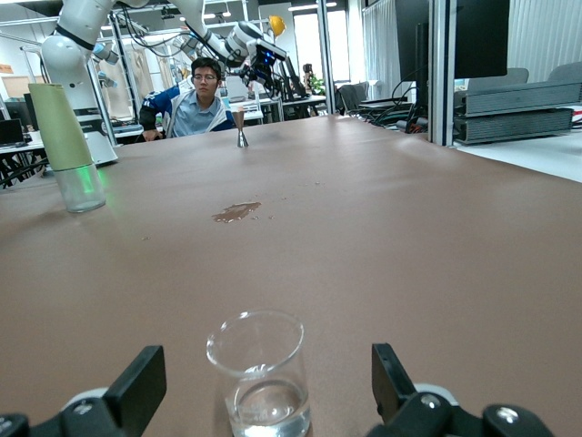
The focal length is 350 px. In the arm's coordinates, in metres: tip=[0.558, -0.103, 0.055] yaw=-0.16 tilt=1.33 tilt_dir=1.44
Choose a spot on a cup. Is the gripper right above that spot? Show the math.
Cup: pixel (253, 350)
Where the gripper would land: (281, 416)
Offset right in the picture ~ -0.015 m
Offset up in the picture ~ 0.032 m
Picture right, in the arm's axes = (cos(yaw), sin(yaw)) = (cos(-0.16), sin(-0.16)) = (0.987, -0.159)
Picture up, in the arm's axes = (-sin(yaw), cos(yaw)) = (0.159, 0.987)
Move = offset right * picture right + offset up * picture up = -0.015 * (0.987, -0.159) + 0.032 * (0.159, 0.987) = (-0.010, 0.034) m
Goal = tip + move = (0.558, -0.103) + (-0.010, 0.034) = (0.548, -0.069) m
Distance to move = sqrt((-0.010)**2 + 0.034**2) = 0.035 m
Lined up (within 0.02 m)? 0.035 >= 0.02, so no
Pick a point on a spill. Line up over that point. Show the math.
Spill: pixel (237, 211)
Where the gripper would land: (281, 416)
Offset right in the picture ~ -0.081 m
Offset up in the picture ~ 0.399 m
Picture right, in the arm's axes = (cos(yaw), sin(yaw)) = (cos(-0.16), sin(-0.16)) = (0.987, -0.159)
Picture up, in the arm's axes = (-sin(yaw), cos(yaw)) = (0.159, 0.987)
Move = offset right * picture right + offset up * picture up = -0.081 * (0.987, -0.159) + 0.399 * (0.159, 0.987) = (-0.017, 0.407) m
Goal = tip + move = (0.558, -0.103) + (-0.017, 0.407) = (0.541, 0.304) m
Distance to move = sqrt((-0.017)**2 + 0.407**2) = 0.407 m
Lined up to begin with (within 0.02 m)? 0.407 >= 0.02, so no
